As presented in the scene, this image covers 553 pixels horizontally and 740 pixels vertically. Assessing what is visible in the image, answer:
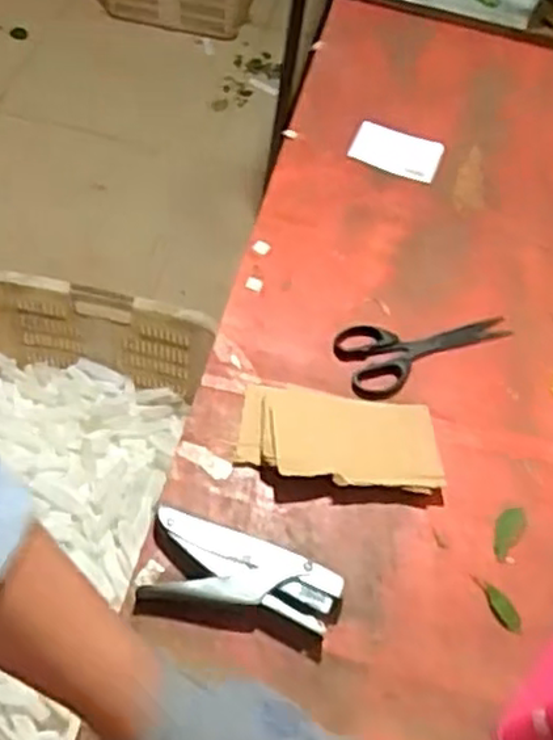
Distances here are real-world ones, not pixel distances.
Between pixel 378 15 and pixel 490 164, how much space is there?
29.8 centimetres

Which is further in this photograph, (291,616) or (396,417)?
(396,417)

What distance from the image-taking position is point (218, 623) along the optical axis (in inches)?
25.46

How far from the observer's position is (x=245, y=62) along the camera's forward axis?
227.0cm

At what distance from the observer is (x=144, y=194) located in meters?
1.953

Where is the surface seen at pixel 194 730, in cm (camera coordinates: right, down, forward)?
(-4.8, 20.4, 49.3)

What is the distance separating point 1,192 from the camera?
6.274 feet

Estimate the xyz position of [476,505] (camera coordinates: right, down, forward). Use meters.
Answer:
(0.166, 0.112, 0.734)

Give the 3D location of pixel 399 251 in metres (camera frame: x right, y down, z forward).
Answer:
(0.125, -0.123, 0.856)

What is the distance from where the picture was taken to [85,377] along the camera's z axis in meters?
1.493

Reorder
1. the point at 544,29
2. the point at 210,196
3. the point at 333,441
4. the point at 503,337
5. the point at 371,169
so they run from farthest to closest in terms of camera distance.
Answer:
1. the point at 210,196
2. the point at 544,29
3. the point at 371,169
4. the point at 503,337
5. the point at 333,441

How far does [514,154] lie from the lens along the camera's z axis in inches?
38.01

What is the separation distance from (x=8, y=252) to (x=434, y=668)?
1.555 meters

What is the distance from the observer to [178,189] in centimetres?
198.8

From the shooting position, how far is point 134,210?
1.958 meters

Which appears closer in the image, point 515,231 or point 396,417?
point 396,417

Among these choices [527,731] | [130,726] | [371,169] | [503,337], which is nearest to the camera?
[130,726]

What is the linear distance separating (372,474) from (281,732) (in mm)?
252

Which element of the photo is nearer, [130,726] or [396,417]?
[130,726]

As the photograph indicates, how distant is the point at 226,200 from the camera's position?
1.985 meters

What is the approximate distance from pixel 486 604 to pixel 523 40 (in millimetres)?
745

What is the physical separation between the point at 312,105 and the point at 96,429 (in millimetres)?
696

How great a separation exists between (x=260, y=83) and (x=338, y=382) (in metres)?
1.626
